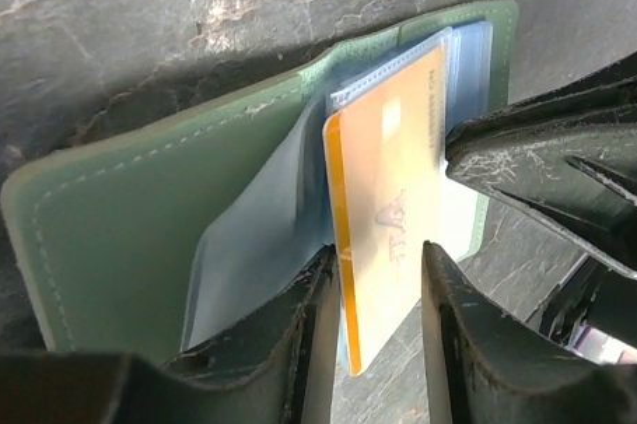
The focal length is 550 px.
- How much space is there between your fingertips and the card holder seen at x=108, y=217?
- around 72 mm
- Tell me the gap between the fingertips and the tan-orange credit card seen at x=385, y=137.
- around 33 mm
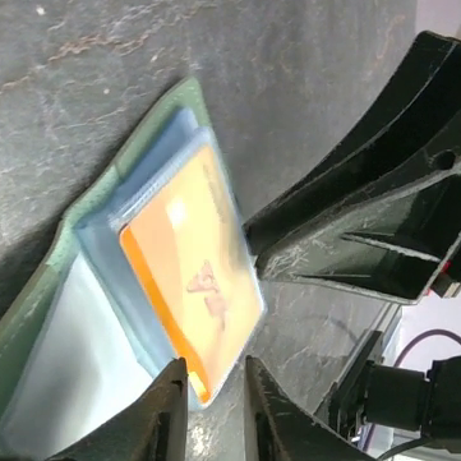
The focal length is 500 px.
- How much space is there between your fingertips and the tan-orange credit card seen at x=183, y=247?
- around 46 mm
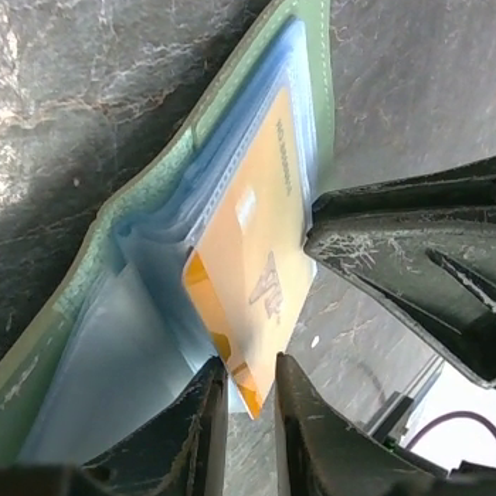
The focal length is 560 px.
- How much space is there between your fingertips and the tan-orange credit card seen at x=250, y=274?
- around 29 mm
